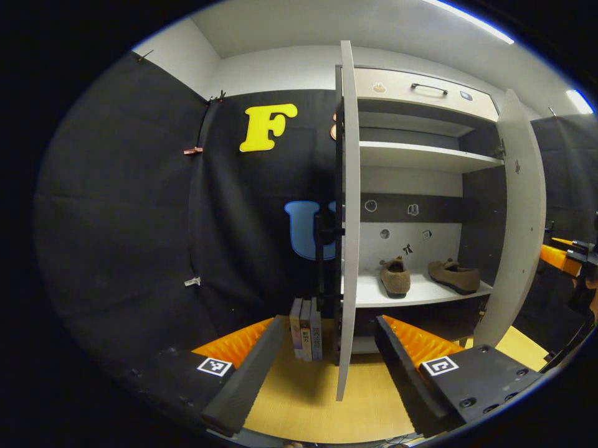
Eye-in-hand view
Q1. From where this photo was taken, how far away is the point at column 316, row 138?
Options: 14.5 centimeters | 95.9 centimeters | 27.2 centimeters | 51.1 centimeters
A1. 95.9 centimeters

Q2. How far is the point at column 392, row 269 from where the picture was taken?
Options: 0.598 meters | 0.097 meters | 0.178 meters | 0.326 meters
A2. 0.598 meters

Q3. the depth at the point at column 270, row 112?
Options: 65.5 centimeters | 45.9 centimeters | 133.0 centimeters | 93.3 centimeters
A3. 93.3 centimeters

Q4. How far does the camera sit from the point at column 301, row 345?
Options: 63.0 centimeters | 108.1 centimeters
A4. 63.0 centimeters

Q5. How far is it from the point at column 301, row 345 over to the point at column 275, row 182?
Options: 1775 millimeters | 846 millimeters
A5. 846 millimeters

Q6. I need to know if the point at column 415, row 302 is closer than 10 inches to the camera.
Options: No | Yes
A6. No

